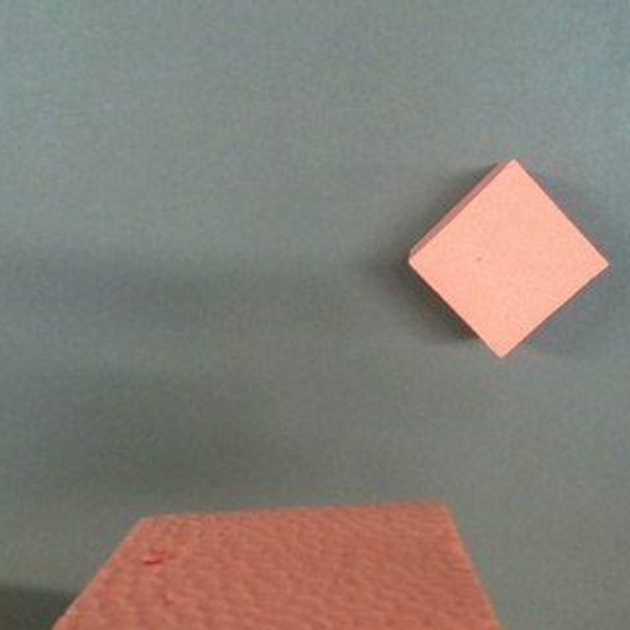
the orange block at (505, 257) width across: 58 mm
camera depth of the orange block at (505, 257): 314 mm
